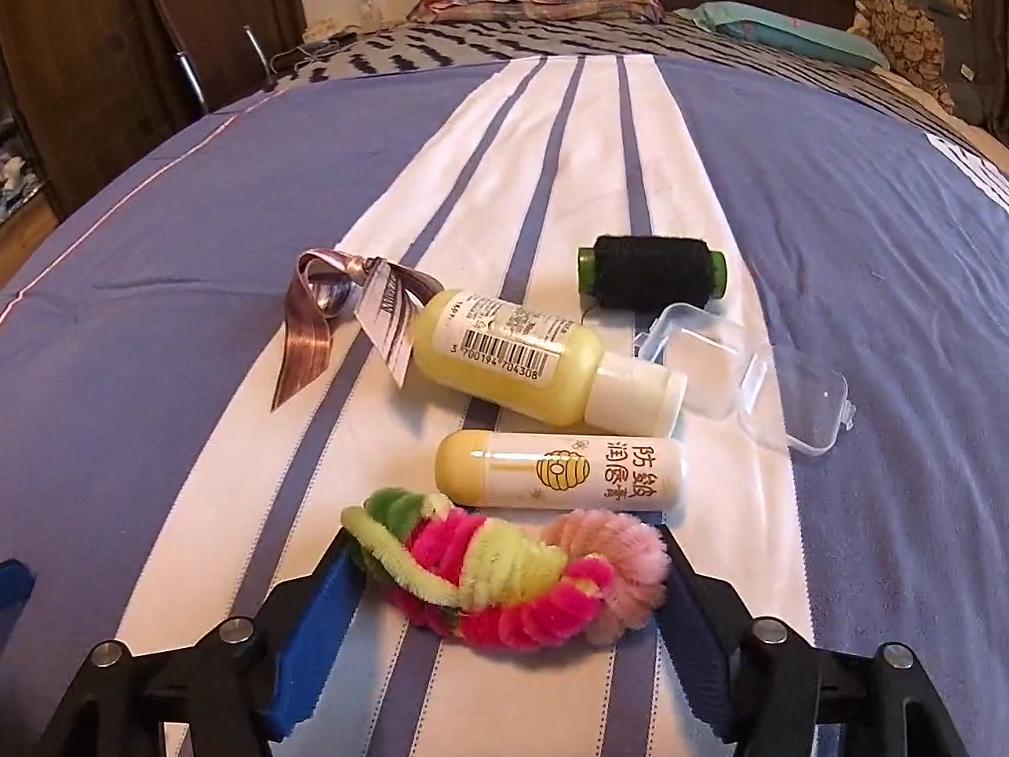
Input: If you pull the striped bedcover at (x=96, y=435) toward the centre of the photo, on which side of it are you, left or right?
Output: right
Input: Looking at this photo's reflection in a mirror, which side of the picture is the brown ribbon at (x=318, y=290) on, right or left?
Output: right
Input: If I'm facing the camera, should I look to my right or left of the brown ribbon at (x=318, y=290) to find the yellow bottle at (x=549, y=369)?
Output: left
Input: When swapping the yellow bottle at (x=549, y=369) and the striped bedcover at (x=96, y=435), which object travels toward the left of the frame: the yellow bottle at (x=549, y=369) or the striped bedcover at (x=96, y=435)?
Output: the yellow bottle
